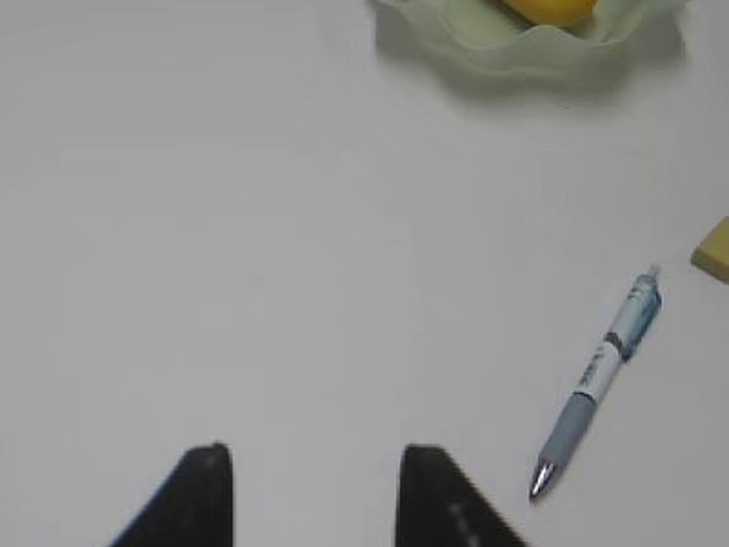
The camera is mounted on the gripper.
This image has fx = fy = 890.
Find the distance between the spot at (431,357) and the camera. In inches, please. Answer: The camera is 16.9 inches from the spot at (431,357).
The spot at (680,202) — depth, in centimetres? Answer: Estimated at 50.5 centimetres.
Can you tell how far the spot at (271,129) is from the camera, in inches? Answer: That's 21.0 inches.
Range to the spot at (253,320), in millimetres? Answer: It's 439 millimetres away.
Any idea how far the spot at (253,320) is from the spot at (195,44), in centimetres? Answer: About 23.8 centimetres, straight-line.
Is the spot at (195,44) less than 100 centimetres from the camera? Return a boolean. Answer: true
